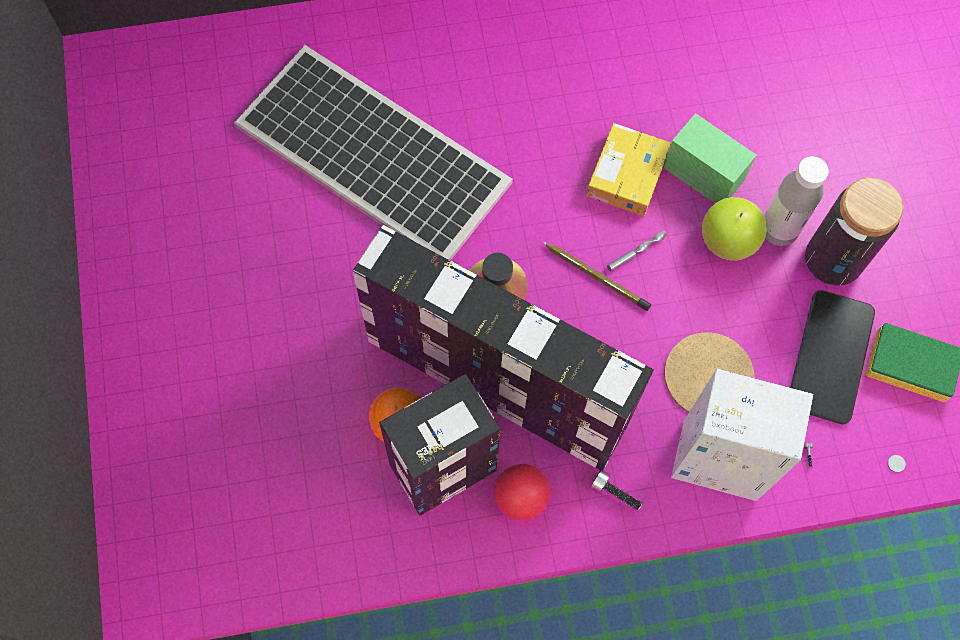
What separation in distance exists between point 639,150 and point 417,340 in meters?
0.36

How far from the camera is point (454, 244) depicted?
1326 mm

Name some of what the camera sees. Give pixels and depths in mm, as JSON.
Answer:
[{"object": "jar", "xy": [854, 231], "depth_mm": 1213}, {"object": "box", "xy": [628, 169], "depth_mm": 1346}]

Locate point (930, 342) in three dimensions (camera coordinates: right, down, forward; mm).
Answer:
(481, 24, 1281)

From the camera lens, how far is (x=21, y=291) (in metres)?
1.11

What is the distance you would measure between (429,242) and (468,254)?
46mm

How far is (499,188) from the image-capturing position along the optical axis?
1.35 metres

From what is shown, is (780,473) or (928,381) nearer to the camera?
(780,473)

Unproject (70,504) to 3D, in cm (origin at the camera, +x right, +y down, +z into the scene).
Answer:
(-39.3, 17.7, 115.1)

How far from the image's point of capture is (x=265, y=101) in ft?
4.54

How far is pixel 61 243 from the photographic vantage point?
1273mm

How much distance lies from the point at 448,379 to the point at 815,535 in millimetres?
1167

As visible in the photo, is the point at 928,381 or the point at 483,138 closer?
the point at 928,381

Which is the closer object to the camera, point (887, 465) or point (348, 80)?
point (887, 465)

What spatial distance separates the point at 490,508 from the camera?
4.060 feet

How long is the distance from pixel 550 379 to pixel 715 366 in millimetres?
282

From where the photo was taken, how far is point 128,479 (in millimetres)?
1244

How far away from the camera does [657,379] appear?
1289 millimetres
